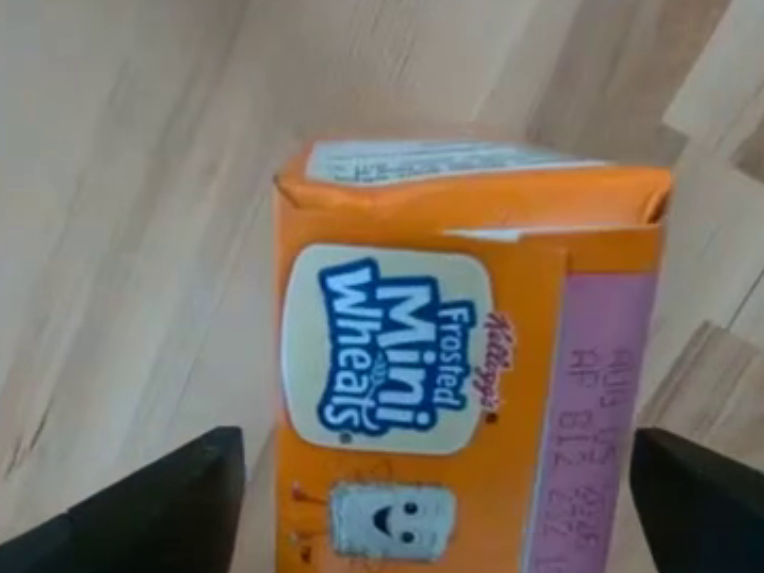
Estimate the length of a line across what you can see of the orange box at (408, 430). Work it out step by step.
True size: about 4.0 cm
Edge pixels: (279, 430), (628, 430)
Apparent size = 628 - 279 = 349 px
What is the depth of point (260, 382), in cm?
20.7
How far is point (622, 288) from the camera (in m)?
0.073
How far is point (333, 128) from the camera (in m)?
0.184
